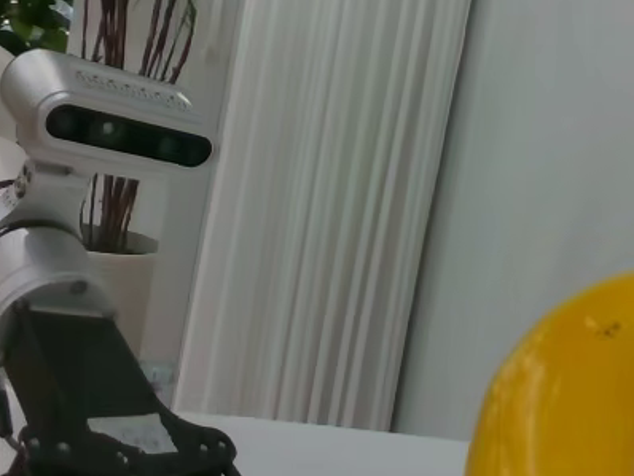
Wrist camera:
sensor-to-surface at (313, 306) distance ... 176cm
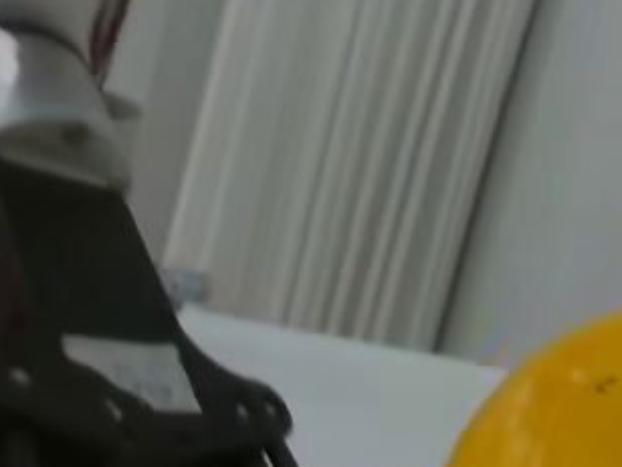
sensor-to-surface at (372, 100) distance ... 170cm
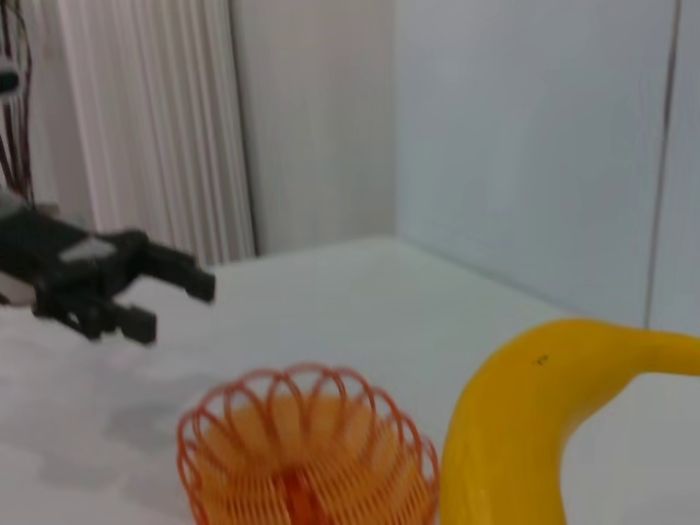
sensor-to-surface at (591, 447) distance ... 45cm
